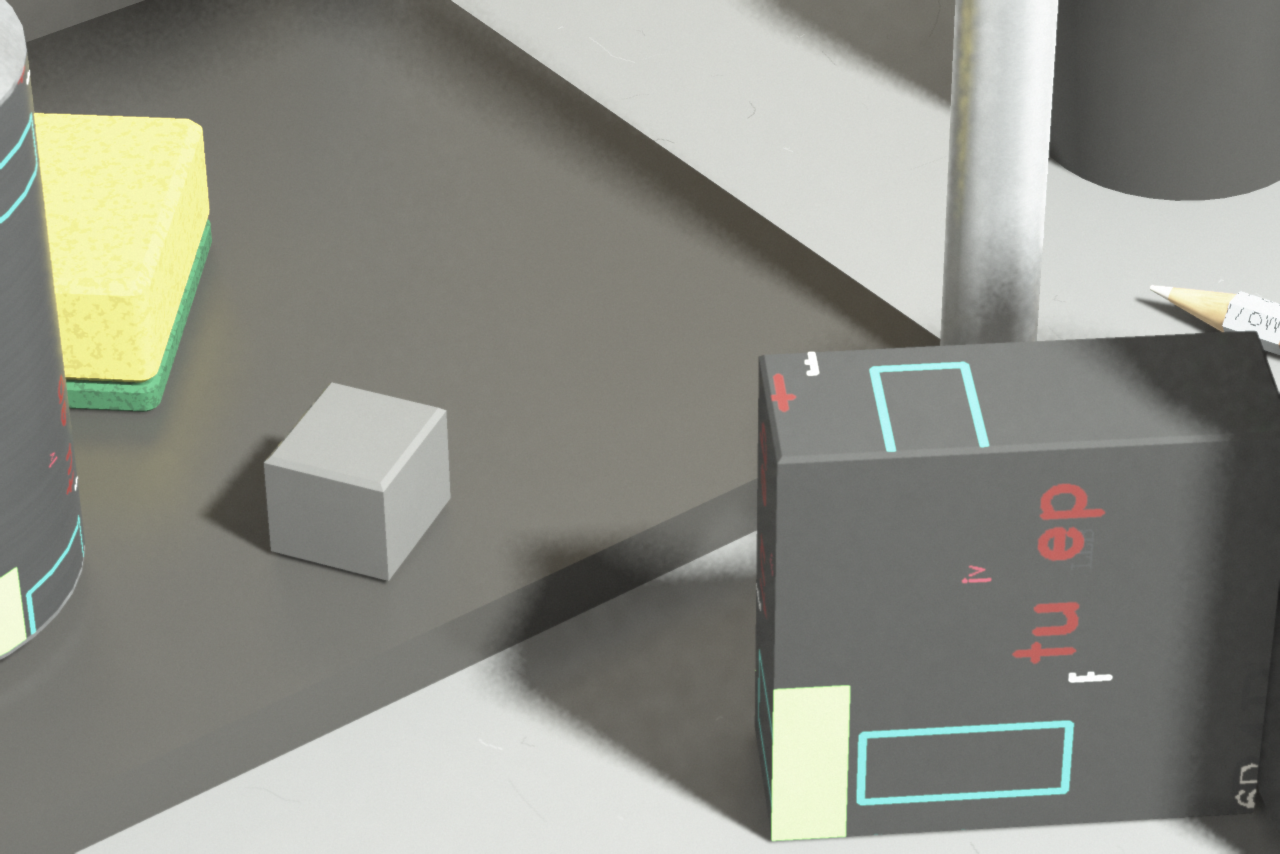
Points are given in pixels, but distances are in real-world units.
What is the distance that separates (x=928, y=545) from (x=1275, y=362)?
6.62 inches

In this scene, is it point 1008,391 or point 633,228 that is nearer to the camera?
point 1008,391

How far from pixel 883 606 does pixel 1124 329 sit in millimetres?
166

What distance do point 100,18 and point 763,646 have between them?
0.275m

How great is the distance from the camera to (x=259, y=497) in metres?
0.701

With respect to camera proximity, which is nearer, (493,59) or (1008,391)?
(1008,391)

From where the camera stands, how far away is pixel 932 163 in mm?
813

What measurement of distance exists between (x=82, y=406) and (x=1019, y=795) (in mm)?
196

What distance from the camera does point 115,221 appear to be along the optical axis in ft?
2.370

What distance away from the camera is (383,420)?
683 millimetres

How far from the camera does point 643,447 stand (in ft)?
2.335

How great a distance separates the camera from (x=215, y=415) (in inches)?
28.39

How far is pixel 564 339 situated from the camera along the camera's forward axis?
2.429ft

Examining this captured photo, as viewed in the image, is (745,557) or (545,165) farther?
(545,165)

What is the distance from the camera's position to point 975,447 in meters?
0.598

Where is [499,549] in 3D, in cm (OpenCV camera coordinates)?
(-2.5, 2.2, 68.7)

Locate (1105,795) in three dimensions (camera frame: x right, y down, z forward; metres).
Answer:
(0.077, 0.061, 0.641)
